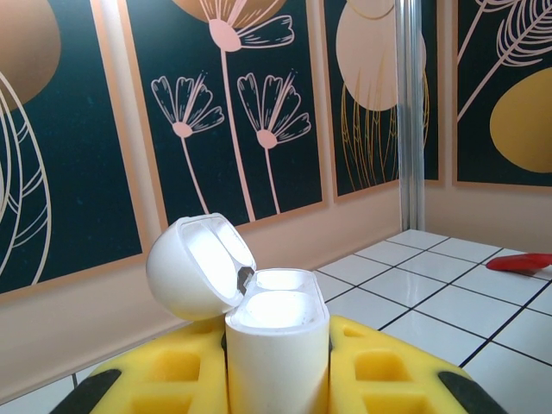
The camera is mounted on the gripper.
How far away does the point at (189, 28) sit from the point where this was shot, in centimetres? 48.5
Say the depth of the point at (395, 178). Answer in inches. 31.9
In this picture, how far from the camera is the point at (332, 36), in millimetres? 640
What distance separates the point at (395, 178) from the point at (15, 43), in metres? 0.729
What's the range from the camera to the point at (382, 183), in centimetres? 78.3
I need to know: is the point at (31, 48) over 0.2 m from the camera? yes
